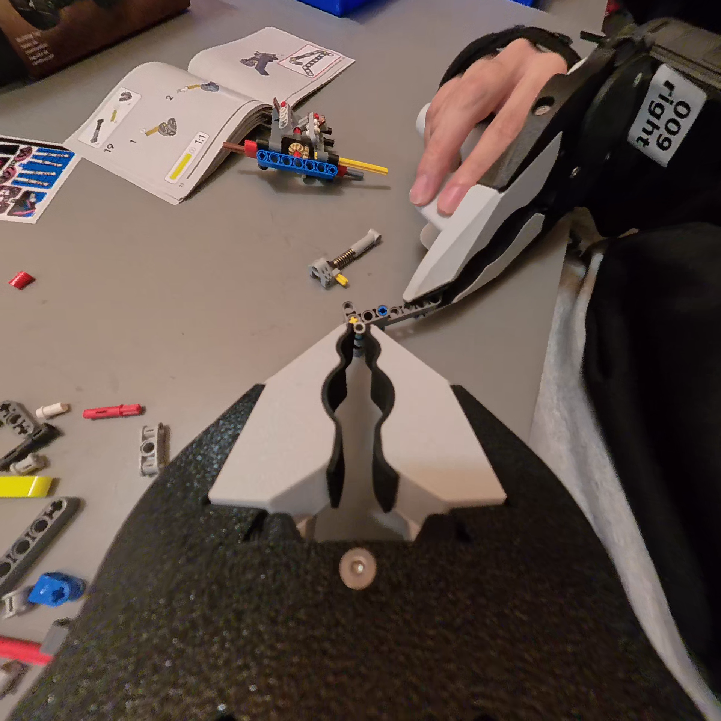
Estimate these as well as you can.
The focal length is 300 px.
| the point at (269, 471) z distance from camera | 70 millimetres |
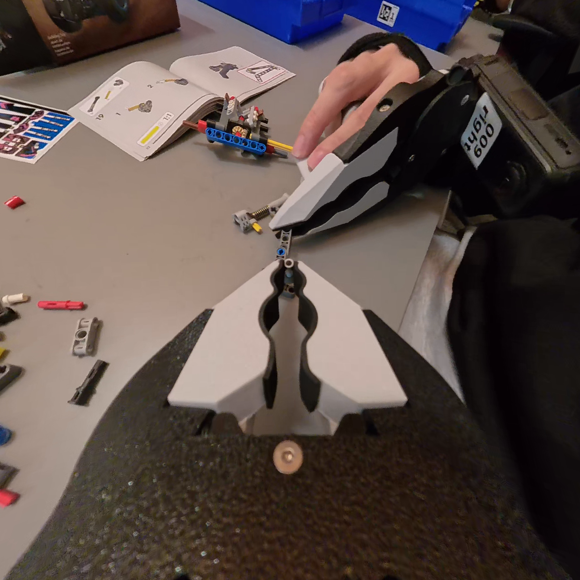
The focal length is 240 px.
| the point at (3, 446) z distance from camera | 122 millimetres |
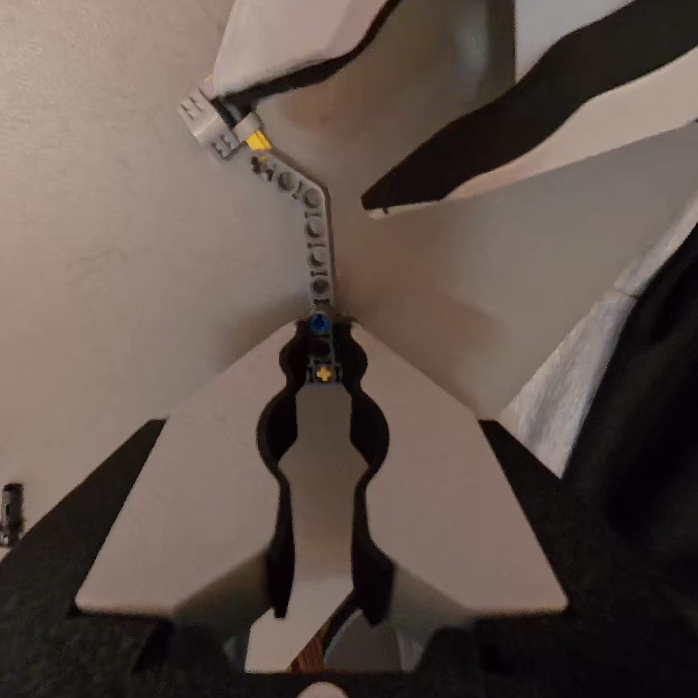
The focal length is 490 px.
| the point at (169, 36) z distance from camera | 128 millimetres |
